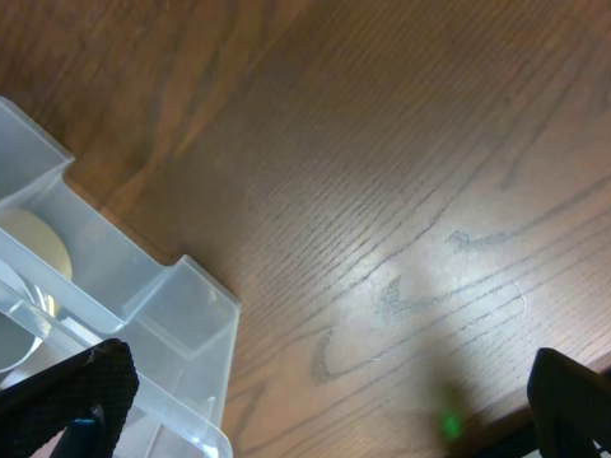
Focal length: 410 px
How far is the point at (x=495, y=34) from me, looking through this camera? roughly 0.241 m
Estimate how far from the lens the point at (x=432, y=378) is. roughly 0.363 m
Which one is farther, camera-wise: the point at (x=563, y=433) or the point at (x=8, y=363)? the point at (x=8, y=363)
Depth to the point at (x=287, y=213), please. roughly 0.304 m
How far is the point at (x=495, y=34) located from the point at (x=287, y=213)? roughly 0.177 m
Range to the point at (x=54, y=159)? roughly 0.297 m
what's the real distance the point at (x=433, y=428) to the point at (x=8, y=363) roughly 0.359 m
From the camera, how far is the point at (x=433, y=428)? roughly 0.390 m
